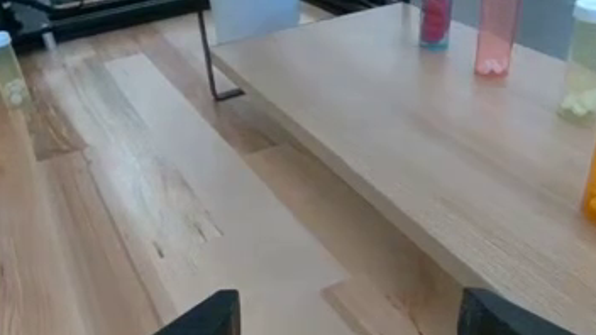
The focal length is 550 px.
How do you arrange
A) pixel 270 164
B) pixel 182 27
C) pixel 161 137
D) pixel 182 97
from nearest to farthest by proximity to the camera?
pixel 270 164 → pixel 161 137 → pixel 182 97 → pixel 182 27

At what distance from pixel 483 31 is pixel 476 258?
0.196m

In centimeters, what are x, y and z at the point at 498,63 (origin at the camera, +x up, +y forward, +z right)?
(6.9, 37.2, 13.4)

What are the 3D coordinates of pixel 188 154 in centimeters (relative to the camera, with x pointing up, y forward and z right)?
(0.9, 40.7, -8.1)

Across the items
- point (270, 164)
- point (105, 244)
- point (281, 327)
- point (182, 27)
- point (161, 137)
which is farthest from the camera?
point (182, 27)

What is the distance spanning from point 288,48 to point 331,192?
0.147 meters

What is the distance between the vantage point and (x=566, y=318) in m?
0.191

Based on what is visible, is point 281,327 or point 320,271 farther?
point 320,271

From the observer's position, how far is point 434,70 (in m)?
0.389

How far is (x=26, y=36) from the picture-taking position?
63.5cm

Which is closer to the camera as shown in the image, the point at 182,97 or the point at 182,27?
the point at 182,97

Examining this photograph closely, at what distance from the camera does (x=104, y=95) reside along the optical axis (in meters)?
0.516

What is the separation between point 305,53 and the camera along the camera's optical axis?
436 mm

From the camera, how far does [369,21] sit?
491 millimetres

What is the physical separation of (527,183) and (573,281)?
6.9cm

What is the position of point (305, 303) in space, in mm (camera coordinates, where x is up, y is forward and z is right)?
(-69, 270, 4)

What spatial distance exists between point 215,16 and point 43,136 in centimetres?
23.3

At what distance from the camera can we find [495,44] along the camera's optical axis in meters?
0.366

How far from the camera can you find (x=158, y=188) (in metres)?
0.371

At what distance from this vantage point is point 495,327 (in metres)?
0.086

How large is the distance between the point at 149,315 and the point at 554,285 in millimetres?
187

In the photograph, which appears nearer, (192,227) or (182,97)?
(192,227)

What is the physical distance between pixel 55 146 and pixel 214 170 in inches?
5.65
